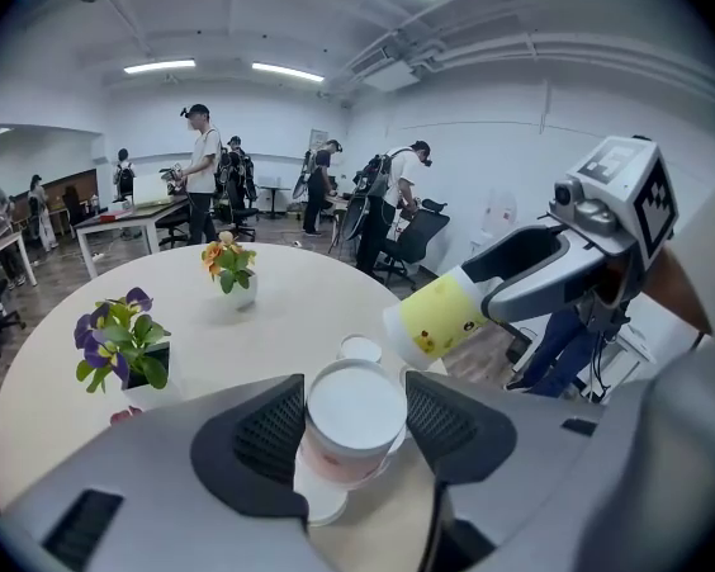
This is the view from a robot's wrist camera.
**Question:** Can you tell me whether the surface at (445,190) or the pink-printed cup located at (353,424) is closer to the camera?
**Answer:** The pink-printed cup located at (353,424).

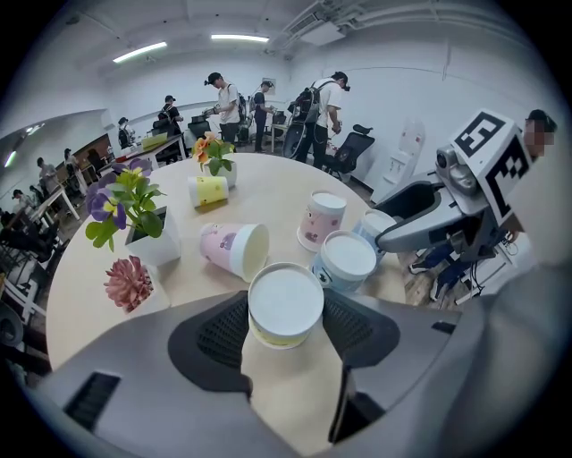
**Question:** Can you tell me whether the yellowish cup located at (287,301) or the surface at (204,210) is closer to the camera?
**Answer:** The yellowish cup located at (287,301).

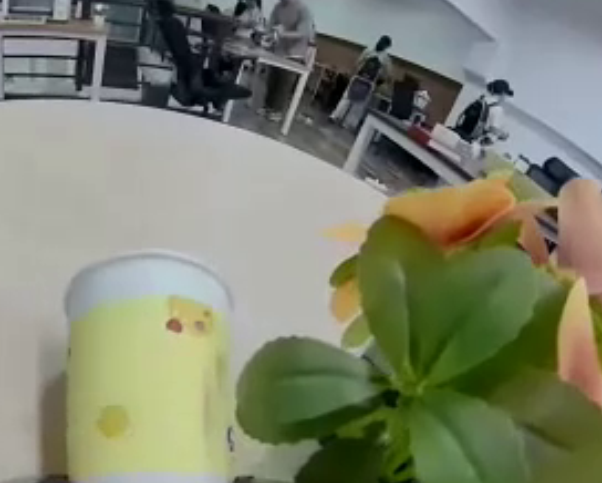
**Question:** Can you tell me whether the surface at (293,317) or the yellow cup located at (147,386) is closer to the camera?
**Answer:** The yellow cup located at (147,386).

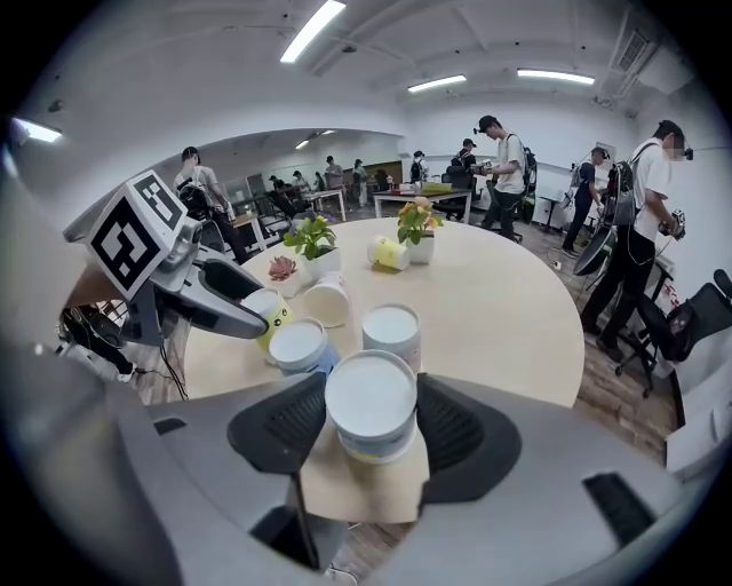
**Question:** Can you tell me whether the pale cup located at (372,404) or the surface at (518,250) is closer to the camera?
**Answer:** The pale cup located at (372,404).

